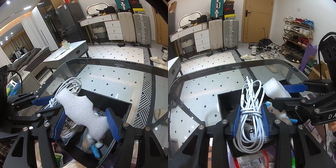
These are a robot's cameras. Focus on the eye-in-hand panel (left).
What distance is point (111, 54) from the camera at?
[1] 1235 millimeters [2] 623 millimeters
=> [1] 1235 millimeters
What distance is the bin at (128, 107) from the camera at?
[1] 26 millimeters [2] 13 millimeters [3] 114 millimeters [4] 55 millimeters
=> [3] 114 millimeters
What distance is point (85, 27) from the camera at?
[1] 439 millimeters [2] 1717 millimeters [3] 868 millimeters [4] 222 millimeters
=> [2] 1717 millimeters
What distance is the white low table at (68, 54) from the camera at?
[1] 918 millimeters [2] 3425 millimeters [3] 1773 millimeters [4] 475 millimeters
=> [1] 918 millimeters
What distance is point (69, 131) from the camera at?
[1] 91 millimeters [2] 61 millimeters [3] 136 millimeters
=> [3] 136 millimeters
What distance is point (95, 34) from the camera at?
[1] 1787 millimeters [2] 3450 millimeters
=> [1] 1787 millimeters
